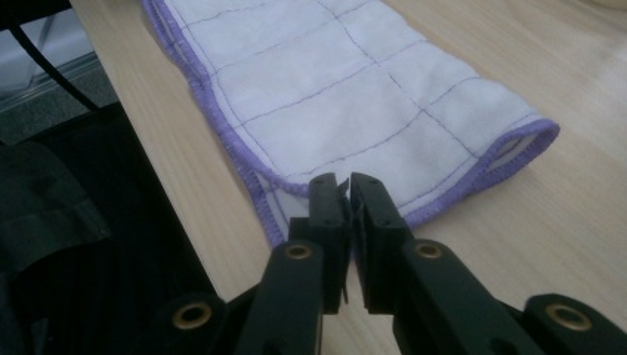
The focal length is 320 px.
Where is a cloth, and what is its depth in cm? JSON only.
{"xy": [331, 93], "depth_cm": 18.4}
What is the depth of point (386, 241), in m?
0.075
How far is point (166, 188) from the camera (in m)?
0.163
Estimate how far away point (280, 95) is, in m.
0.182
